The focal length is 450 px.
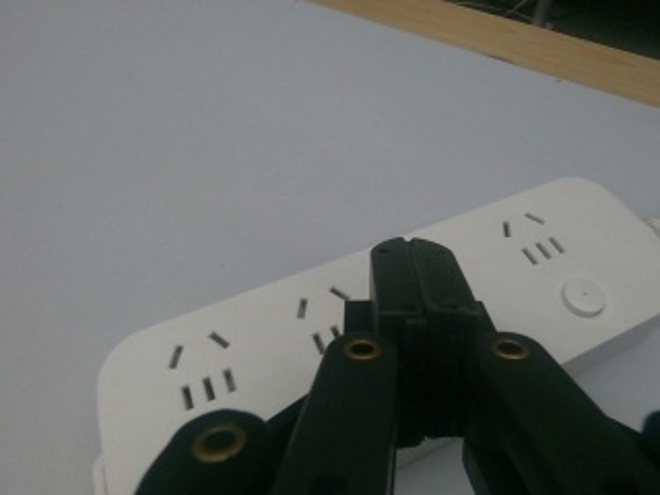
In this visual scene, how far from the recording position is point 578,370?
15.7 cm

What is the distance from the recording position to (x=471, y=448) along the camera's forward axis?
73 mm

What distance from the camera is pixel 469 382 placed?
72 mm

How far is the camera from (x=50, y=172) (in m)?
0.237

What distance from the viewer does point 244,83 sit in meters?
0.278

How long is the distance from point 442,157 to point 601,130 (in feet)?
0.322

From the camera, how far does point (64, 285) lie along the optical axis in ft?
0.642

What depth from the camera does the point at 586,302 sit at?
0.483 feet

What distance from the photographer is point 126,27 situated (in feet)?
1.055

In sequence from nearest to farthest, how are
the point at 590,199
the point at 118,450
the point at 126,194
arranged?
the point at 118,450, the point at 590,199, the point at 126,194

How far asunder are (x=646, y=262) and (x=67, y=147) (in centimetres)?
27.8

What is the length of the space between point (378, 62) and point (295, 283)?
0.192 metres

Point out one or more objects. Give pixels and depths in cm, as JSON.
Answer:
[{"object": "white rectangular plastic power strip", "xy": [485, 252], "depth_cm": 16.3}]

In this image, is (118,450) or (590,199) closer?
(118,450)

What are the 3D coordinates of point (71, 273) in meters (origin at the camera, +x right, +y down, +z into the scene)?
(-0.111, 0.011, 0.199)

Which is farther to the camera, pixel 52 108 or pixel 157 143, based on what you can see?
pixel 52 108

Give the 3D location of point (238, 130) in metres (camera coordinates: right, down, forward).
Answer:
(-0.051, -0.065, 0.252)

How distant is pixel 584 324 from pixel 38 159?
0.266 m
